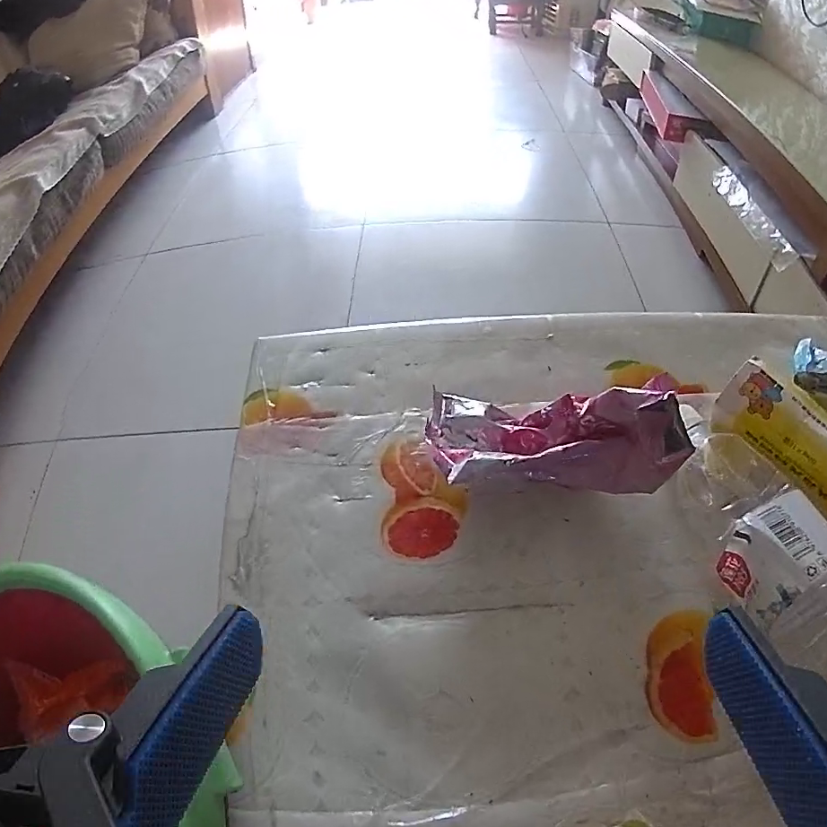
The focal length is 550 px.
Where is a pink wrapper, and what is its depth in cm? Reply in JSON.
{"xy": [556, 440], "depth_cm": 29.3}
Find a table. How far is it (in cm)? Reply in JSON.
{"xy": [484, 754], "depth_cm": 22.9}
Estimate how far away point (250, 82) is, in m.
1.946
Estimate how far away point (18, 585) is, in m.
0.223
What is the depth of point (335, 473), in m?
0.309
